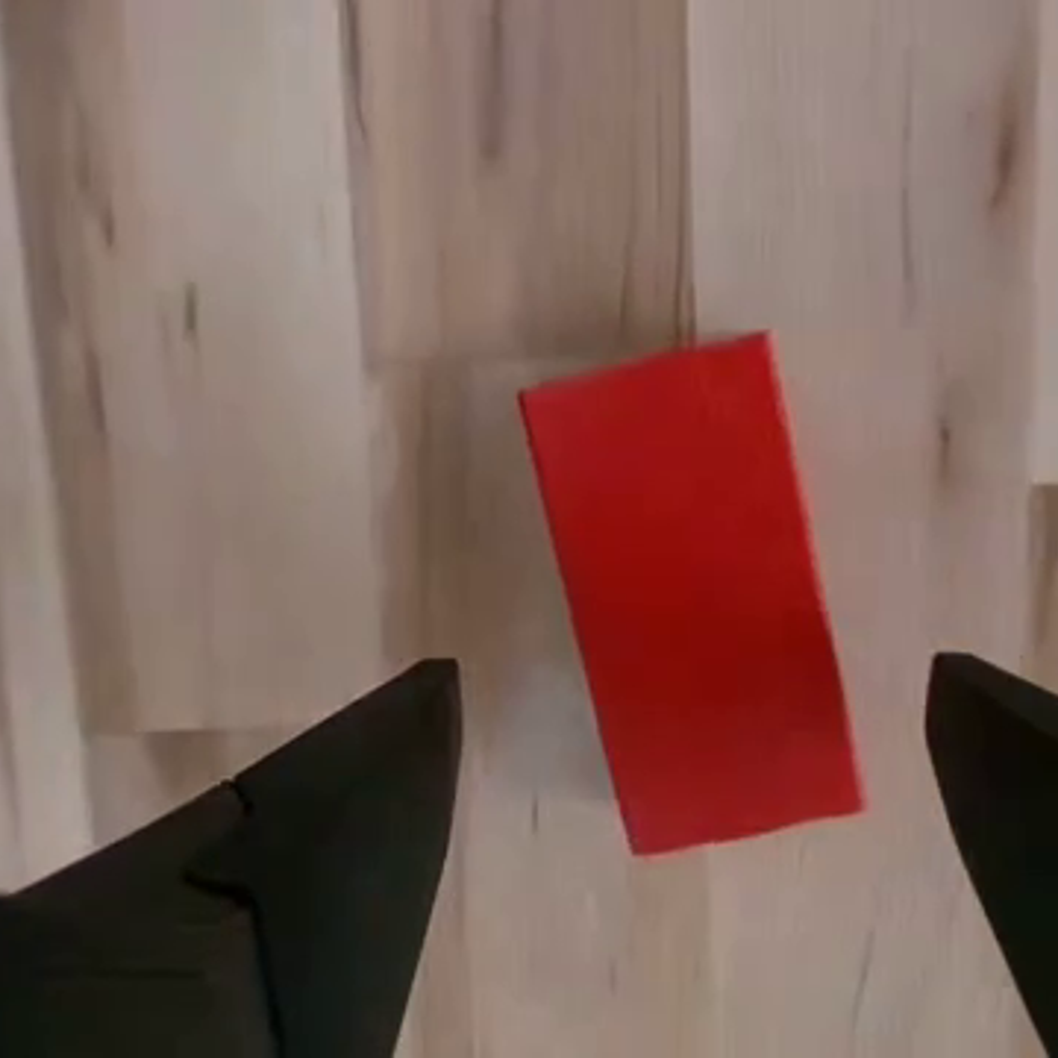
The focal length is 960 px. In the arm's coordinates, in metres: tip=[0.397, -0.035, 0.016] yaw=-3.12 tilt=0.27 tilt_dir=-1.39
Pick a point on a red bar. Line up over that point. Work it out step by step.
Red bar: at (689, 592)
Spot straight below the gripper: (707, 684)
Gap right in the image ≈ -0.002 m
Gap up in the image ≈ 0.011 m
Image right, in the arm's axes = (cos(yaw), sin(yaw)) = (cos(-3.12), sin(-3.12)) = (-1.000, -0.022)
Image up, in the arm's axes = (-sin(yaw), cos(yaw)) = (0.022, -1.000)
Move = gap right × image right + gap up × image up = -0.002 × (-1.000, -0.022) + 0.011 × (0.022, -1.000) = (0.002, -0.011) m
Goal = tip + move = (0.397, -0.035) + (0.002, -0.011) = (0.399, -0.046) m
Length of the move = √(0.002² + (-0.011)²) = 0.011 m
Lined up before moving (within 0.02 m)? 0.011 < 0.02, so yes
